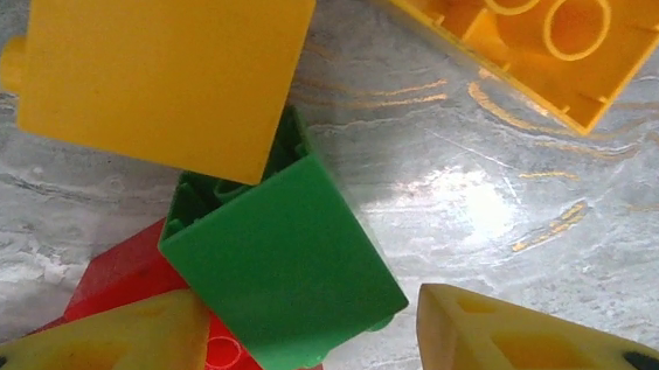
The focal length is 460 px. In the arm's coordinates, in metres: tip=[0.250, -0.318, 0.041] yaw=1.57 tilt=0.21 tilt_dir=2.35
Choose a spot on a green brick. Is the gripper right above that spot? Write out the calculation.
Green brick: at (278, 257)
Where the gripper would land: (310, 310)
Gap right in the picture ≈ -0.006 m
Gap up in the picture ≈ 0.017 m
Picture right, in the arm's axes = (cos(yaw), sin(yaw)) = (cos(1.57), sin(1.57)) = (0.001, 1.000)
Picture up, in the arm's axes = (-sin(yaw), cos(yaw)) = (-1.000, 0.001)
Move = gap right × picture right + gap up × picture up = -0.006 × (0.001, 1.000) + 0.017 × (-1.000, 0.001) = (-0.017, -0.006) m
Target = tip + move = (0.250, -0.318) + (-0.017, -0.006) = (0.233, -0.324) m
Distance to move = √((-0.017)² + (-0.006)²) = 0.018 m
Lined up (within 0.02 m)? 0.018 < 0.02, so yes
